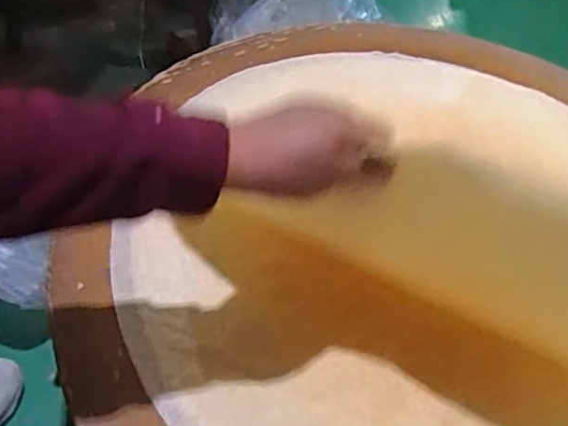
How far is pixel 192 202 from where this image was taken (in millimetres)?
402

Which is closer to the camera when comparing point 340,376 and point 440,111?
point 340,376

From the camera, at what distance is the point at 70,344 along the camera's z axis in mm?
539

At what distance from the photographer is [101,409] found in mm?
512

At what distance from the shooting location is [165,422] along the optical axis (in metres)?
0.512

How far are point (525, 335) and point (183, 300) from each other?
30.8 cm

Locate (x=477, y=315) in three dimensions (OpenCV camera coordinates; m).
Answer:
(0.175, 0.090, 0.584)

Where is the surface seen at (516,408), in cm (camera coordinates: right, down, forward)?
(20.1, 16.7, 57.3)

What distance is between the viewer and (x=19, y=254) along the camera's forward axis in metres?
0.780

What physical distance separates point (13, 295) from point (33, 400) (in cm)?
15.2

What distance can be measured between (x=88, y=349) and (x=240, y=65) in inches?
16.82

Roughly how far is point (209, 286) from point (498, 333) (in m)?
0.265

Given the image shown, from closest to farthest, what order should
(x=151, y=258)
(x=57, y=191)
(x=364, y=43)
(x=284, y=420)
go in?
(x=57, y=191) → (x=284, y=420) → (x=151, y=258) → (x=364, y=43)

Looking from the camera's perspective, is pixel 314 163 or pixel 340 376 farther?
pixel 340 376

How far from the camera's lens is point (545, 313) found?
0.571 meters

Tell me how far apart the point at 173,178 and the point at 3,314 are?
1.997 ft

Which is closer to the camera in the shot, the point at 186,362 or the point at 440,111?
the point at 186,362

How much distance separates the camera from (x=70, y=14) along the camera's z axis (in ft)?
4.177

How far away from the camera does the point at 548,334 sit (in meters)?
0.571

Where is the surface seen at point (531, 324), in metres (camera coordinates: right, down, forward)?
(0.220, 0.096, 0.575)

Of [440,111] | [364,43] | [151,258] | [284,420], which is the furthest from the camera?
[364,43]

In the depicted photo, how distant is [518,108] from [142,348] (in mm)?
537

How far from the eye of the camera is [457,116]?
775 mm
